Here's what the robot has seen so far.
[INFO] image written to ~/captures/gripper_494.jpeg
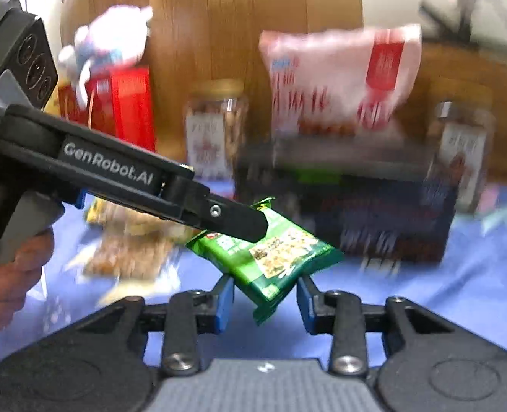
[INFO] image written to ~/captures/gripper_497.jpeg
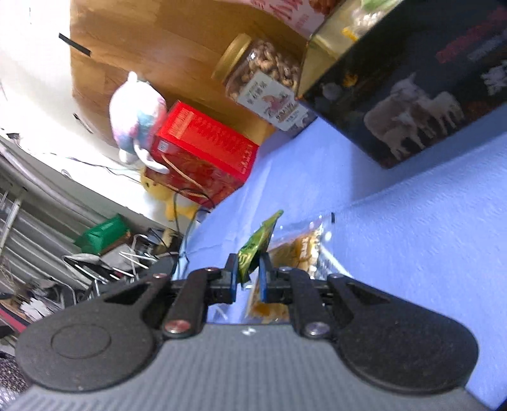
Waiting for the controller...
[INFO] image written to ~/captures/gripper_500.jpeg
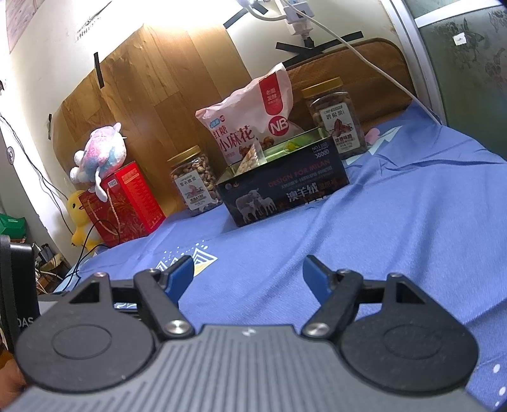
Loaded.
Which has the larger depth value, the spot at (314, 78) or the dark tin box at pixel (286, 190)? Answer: spot at (314, 78)
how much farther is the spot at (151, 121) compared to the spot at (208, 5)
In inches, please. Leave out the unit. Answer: 6.2
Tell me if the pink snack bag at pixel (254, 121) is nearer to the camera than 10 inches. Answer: no
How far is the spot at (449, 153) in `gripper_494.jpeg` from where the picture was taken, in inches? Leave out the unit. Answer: 11.1
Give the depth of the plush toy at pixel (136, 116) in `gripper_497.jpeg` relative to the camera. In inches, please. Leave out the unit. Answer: 14.9
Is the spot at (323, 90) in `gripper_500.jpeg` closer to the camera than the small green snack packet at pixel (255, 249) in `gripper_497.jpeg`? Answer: no
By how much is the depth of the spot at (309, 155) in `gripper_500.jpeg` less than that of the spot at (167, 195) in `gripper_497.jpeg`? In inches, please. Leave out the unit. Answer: 11.1
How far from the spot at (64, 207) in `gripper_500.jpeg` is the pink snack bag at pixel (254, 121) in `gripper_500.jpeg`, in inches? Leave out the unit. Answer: 34.5
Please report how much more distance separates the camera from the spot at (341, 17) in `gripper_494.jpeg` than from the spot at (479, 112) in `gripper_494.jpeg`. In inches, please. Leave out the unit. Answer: 4.1
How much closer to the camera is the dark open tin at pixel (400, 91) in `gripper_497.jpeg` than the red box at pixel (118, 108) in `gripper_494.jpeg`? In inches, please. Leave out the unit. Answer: 13.5
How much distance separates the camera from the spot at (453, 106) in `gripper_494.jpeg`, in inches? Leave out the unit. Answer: 10.5
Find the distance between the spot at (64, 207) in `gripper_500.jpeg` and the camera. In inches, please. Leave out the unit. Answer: 30.9
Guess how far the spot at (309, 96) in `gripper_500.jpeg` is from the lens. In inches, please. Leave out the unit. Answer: 16.8
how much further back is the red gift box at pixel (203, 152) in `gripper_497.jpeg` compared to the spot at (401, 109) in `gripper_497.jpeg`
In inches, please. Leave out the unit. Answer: 12.6
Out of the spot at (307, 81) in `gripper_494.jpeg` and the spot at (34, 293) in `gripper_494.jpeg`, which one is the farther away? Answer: spot at (307, 81) in `gripper_494.jpeg`
